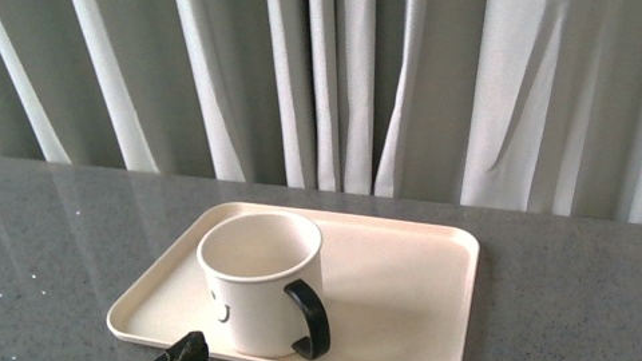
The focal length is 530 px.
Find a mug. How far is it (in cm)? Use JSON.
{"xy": [258, 258], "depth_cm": 46.7}
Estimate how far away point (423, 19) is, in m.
0.525
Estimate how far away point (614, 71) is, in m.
0.530
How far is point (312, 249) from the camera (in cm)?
44.1
